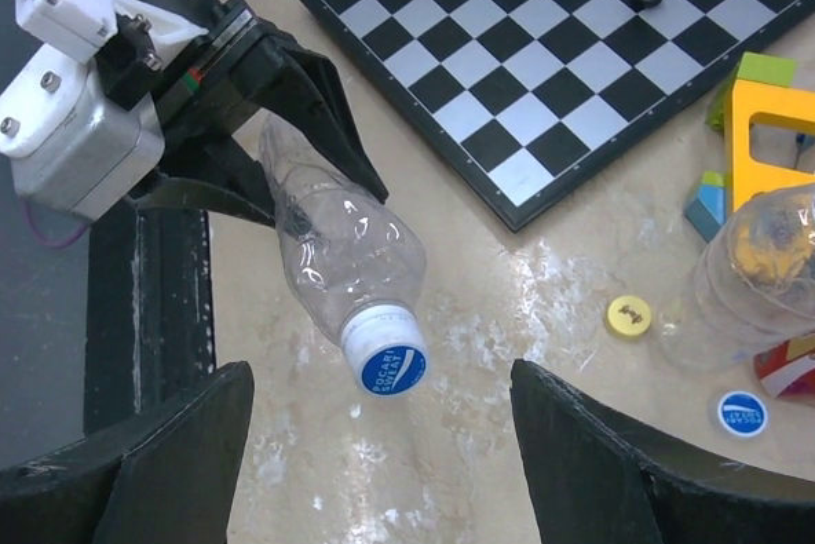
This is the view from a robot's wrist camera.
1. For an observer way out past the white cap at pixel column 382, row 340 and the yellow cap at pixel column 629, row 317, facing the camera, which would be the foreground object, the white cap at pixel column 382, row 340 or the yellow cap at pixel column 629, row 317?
The yellow cap.
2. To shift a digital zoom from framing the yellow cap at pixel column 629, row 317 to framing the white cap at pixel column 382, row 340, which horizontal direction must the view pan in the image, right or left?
Left.
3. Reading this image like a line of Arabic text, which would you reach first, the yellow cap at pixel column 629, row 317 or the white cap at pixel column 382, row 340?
The yellow cap.
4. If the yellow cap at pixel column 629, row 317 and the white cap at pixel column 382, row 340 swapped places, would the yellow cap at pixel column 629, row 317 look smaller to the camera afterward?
No.
